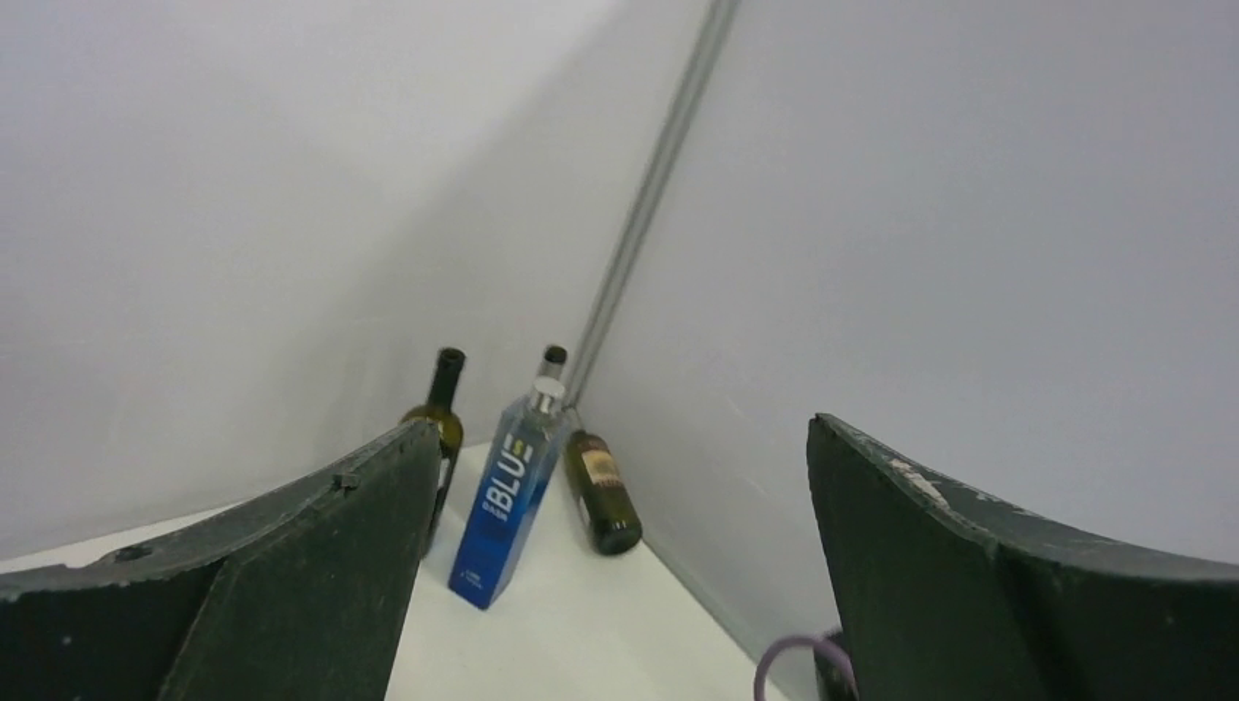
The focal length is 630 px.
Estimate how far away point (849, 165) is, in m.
0.746
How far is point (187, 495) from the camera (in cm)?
72.6
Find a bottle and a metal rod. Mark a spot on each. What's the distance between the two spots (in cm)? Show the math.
Bottle: at (599, 495), depth ≈ 90.4 cm
Metal rod: at (712, 35), depth ≈ 83.7 cm
Gap across the image ≈ 64.5 cm
Depth gap = 90.4 - 83.7 = 6.7 cm
Straight-line distance = sqrt(gap across the image^2 + depth gap^2) = sqrt(64.5^2 + 6.7^2) = 64.8 cm
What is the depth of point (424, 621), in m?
0.716
